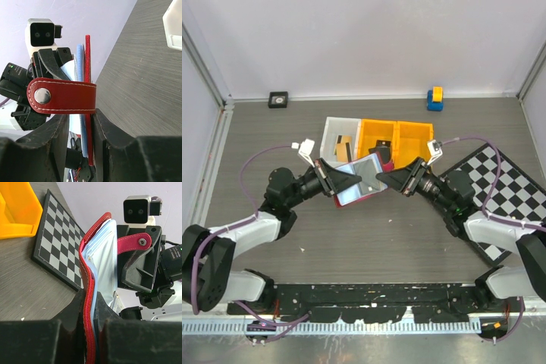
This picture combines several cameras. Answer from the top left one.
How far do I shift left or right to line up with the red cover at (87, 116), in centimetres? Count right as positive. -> +0.6
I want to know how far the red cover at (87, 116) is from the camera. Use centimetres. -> 12.3
